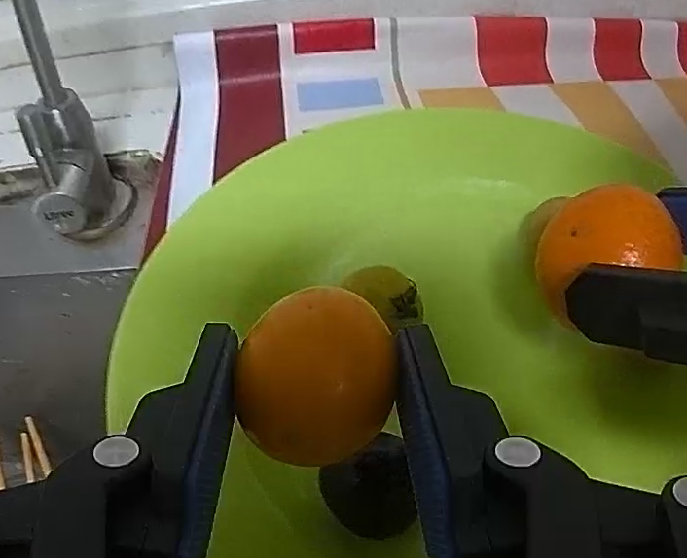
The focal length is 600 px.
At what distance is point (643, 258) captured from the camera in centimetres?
13.2

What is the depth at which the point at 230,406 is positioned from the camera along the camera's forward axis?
105 mm

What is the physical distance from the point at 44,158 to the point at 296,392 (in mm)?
150

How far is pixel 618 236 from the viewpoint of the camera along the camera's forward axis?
13.3 centimetres

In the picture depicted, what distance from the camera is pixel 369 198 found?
22.1 centimetres

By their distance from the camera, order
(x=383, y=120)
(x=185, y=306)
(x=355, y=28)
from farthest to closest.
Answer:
(x=355, y=28)
(x=383, y=120)
(x=185, y=306)

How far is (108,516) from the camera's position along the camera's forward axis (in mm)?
68

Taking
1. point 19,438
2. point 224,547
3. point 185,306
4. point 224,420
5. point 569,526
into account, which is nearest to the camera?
point 569,526

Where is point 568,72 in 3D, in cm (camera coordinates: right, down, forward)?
(12.4, -10.9, 29.6)

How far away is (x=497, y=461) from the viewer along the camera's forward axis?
0.079 metres

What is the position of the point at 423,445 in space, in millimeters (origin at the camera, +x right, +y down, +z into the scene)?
(12, 26, 89)

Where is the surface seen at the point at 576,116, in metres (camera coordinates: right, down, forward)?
(0.116, -0.077, 0.272)

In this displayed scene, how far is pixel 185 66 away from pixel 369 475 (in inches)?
8.86

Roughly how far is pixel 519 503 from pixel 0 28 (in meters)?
0.320

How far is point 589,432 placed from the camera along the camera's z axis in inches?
6.50

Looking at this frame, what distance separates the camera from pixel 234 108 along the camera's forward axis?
0.916 ft

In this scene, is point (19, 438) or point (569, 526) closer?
point (569, 526)

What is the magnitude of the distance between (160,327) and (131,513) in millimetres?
107

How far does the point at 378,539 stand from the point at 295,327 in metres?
0.069

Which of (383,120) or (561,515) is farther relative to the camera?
(383,120)

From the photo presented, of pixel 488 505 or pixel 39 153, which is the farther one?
pixel 39 153

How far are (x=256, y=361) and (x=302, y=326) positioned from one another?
0.010 metres

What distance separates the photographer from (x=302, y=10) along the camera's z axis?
10.86 inches
